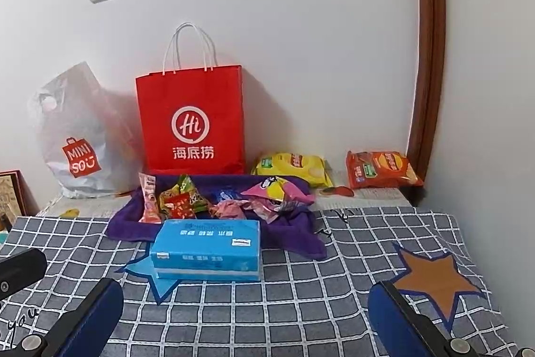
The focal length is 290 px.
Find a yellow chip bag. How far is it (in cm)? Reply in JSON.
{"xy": [307, 167], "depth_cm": 68.5}
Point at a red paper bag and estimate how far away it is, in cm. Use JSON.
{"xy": [191, 111], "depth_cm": 60.3}
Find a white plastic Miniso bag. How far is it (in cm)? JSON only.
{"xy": [88, 150], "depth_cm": 59.9}
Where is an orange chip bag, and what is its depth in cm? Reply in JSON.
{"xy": [370, 169], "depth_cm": 67.2}
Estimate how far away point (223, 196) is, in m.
0.614
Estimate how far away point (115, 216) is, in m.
0.518
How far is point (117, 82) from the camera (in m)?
0.658
